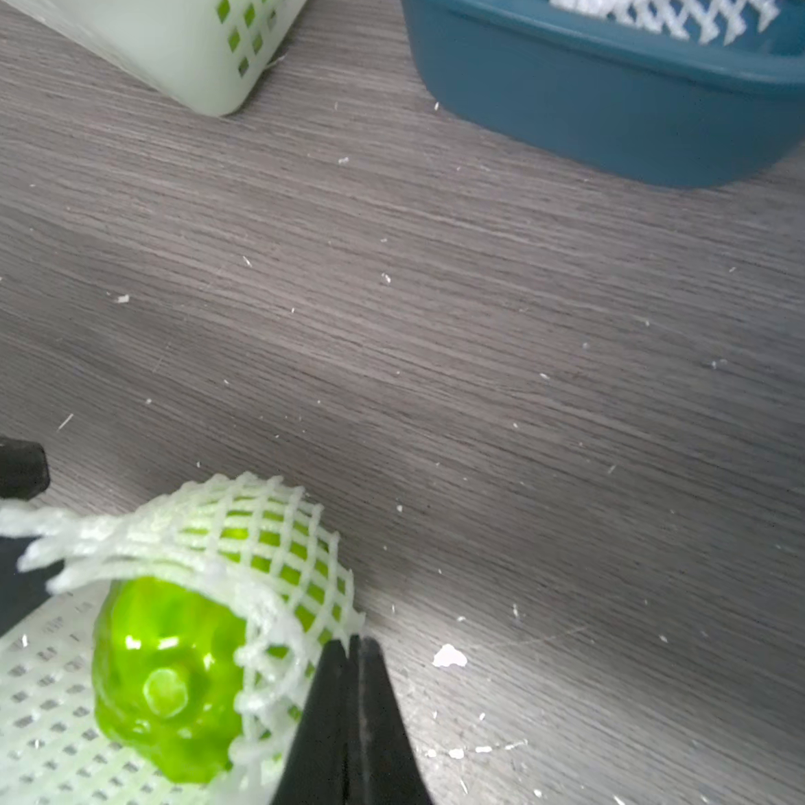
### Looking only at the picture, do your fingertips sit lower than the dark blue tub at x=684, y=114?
Yes.

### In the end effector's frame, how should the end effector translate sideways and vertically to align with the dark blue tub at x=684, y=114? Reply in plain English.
To line the gripper up with the dark blue tub at x=684, y=114 in its own frame, it should move 8.3 centimeters to the right and 9.6 centimeters up.

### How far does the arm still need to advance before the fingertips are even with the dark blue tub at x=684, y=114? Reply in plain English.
Projected onto the approach axis, the distance from the fingertips to the dark blue tub at x=684, y=114 comes to 7.4 centimeters.

